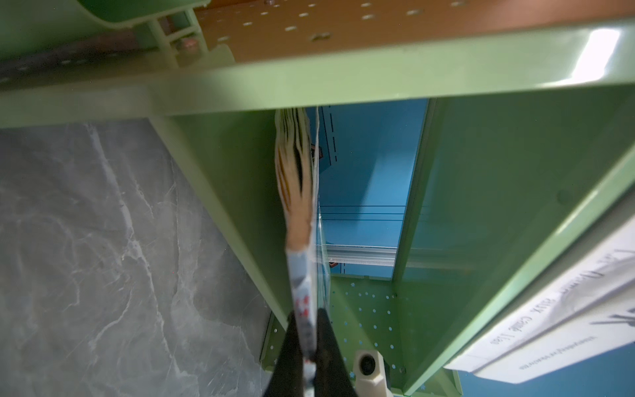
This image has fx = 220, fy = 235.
| range to the spot at (x=105, y=95) | 7.2 centimeters |
| the spot at (x=539, y=177) camera depth | 9.5 centimeters |
| estimated depth of the spot at (x=359, y=247) | 74.3 centimeters |
